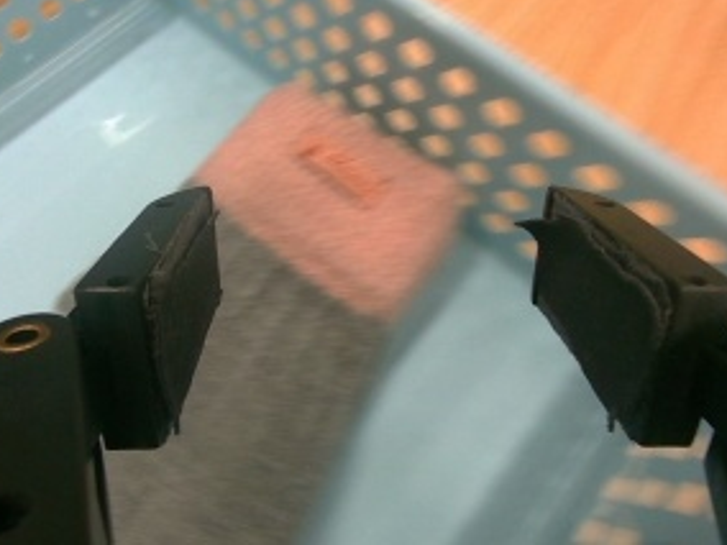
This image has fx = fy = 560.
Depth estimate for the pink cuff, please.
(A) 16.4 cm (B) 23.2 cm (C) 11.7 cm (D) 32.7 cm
A
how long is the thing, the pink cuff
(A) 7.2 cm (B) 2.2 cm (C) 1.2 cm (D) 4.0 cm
A
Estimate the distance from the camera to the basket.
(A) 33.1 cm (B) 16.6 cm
B
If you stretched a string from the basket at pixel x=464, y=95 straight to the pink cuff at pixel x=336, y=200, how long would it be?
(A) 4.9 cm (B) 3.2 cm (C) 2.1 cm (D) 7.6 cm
A
